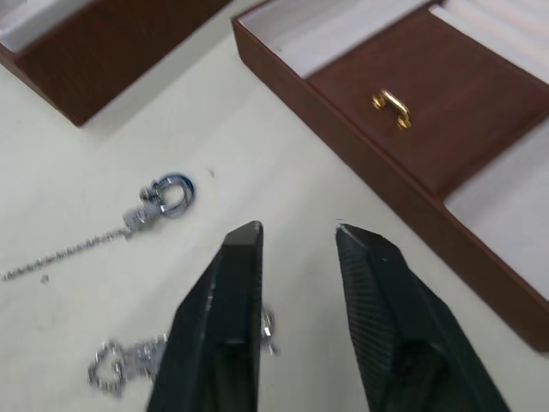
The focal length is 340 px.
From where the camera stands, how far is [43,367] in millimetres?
142

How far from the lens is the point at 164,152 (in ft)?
0.614

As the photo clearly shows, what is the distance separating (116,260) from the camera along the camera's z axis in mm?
161

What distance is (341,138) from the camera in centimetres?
16.0

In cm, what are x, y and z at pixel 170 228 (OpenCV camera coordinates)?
(-5.1, 1.2, 16.5)

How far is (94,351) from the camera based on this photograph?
0.470 feet

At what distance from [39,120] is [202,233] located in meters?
0.140

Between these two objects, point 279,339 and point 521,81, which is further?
point 521,81

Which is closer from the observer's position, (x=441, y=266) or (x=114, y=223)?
(x=441, y=266)

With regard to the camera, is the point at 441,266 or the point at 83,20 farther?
the point at 83,20

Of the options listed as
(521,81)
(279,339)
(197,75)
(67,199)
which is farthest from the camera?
(197,75)

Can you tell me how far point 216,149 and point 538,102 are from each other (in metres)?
0.153

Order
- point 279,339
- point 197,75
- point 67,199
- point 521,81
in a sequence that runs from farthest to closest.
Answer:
1. point 197,75
2. point 67,199
3. point 521,81
4. point 279,339

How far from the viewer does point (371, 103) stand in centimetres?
15.1

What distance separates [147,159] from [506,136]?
0.174m

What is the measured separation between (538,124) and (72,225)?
22.2cm

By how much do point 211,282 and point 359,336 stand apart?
3.9 centimetres

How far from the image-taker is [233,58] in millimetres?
216

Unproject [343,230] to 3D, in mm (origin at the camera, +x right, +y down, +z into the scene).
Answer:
(20, 8, 97)

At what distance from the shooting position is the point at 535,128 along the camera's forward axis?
137 millimetres

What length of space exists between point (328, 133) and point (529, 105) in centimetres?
8.8

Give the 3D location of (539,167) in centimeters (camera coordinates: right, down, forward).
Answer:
(12.9, -1.7, 16.1)

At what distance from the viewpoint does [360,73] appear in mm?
160
